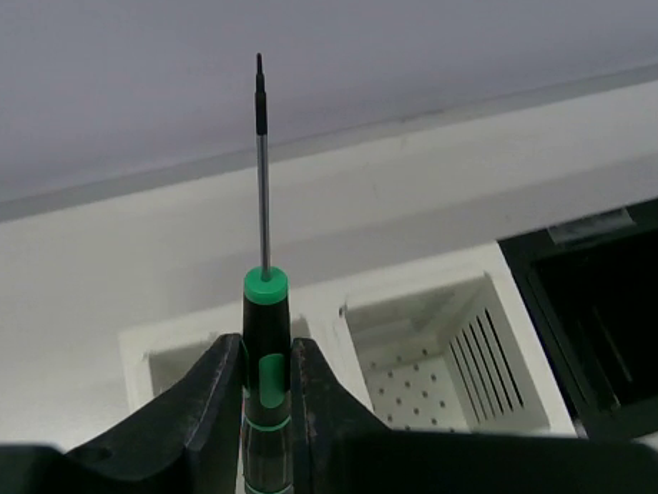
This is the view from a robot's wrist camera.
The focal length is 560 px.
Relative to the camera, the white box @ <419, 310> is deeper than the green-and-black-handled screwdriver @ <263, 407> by 144 mm.
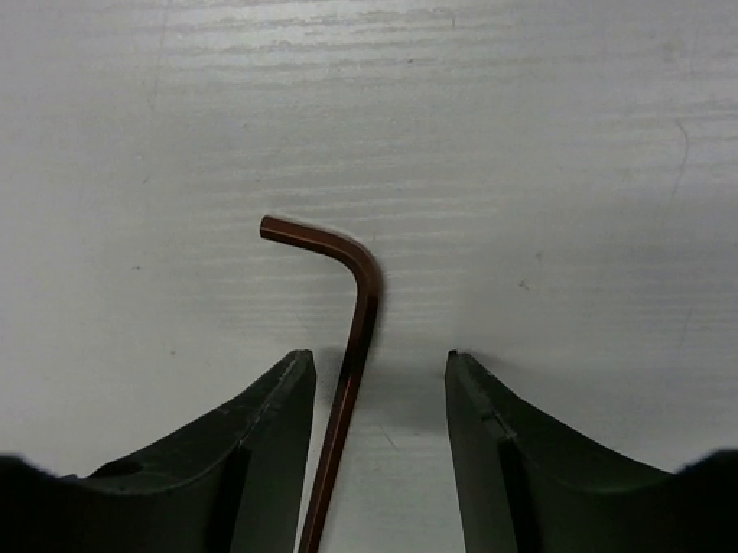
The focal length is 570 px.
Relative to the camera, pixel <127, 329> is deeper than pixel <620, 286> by 28 mm.
